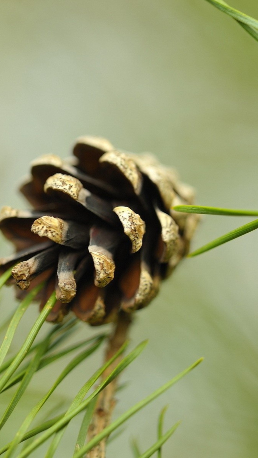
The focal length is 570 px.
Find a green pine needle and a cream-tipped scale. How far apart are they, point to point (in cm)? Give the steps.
Green pine needle: pixel (85, 425), depth ~ 10.3 cm
Cream-tipped scale: pixel (131, 226), depth ~ 10.9 cm
Difference in the image plane ~ 3.7 cm
Depth difference = 10.9 - 10.3 = 0.6 cm
Distance = sqrt(difference in the image plane**2 + depth difference**2) = sqrt(3.7**2 + 0.6**2) = 3.7 cm
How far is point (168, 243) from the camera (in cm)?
11.7
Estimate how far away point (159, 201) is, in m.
0.127
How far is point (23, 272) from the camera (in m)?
0.106
